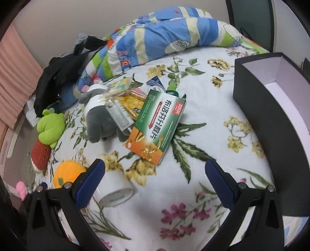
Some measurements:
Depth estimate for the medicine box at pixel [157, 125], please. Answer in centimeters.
Looks like 23.9 centimeters.
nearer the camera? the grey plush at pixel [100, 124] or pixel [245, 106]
Should be pixel [245, 106].
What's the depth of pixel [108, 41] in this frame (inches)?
21.4 inches or so.
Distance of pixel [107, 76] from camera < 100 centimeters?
yes
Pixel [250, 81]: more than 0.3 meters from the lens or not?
no
